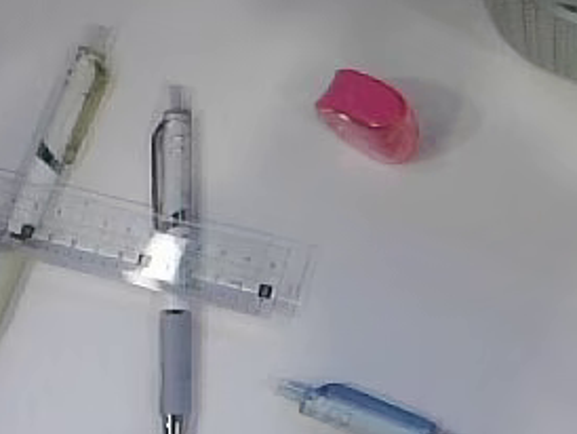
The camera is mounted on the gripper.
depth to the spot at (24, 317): 41.7 centimetres
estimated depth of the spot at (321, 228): 40.6 centimetres
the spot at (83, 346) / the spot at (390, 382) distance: 12.2 centimetres
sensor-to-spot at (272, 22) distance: 43.5 centimetres
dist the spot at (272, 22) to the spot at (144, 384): 15.8 centimetres
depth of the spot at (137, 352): 40.4 centimetres
